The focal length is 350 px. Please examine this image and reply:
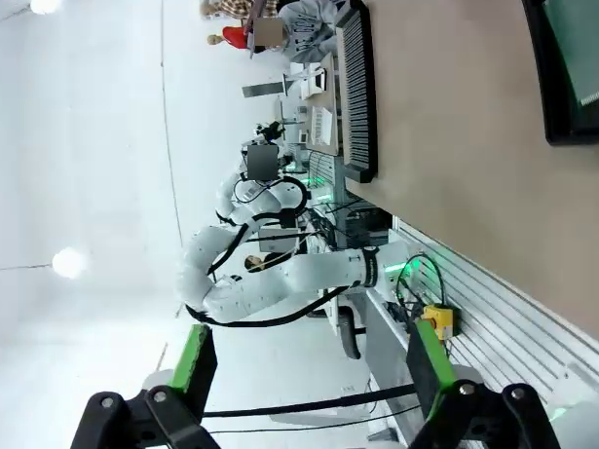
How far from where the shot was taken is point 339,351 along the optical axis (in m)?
3.865

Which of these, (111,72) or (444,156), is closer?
(444,156)

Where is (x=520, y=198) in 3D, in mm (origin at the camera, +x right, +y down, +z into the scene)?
(265, -33, 361)

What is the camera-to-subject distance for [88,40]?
14.177ft

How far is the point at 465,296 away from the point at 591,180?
56.8 cm

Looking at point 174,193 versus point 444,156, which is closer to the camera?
point 444,156

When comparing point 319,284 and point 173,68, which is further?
point 173,68

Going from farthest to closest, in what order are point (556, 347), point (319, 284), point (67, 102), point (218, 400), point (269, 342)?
point (67, 102) > point (269, 342) > point (218, 400) > point (319, 284) > point (556, 347)

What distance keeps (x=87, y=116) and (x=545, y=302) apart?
5.973 meters

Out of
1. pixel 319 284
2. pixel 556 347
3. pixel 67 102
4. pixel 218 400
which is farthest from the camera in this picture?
pixel 67 102

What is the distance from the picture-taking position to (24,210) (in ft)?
15.425

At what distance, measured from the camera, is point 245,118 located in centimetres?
537.4

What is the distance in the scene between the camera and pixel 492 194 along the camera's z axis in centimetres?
41.7

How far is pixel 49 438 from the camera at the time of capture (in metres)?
2.590

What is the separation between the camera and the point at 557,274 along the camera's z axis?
0.992ft

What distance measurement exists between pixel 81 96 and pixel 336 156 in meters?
4.765

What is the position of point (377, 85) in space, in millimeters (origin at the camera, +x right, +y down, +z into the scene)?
(189, -339, 792)

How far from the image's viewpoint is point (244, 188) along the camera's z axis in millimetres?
1181

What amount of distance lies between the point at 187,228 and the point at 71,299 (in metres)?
2.633

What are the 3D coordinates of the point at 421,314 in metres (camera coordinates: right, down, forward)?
(0.354, 0.259, 0.952)

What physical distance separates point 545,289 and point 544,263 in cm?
3.0

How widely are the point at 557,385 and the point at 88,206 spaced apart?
610.9 cm

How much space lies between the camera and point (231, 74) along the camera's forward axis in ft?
16.748
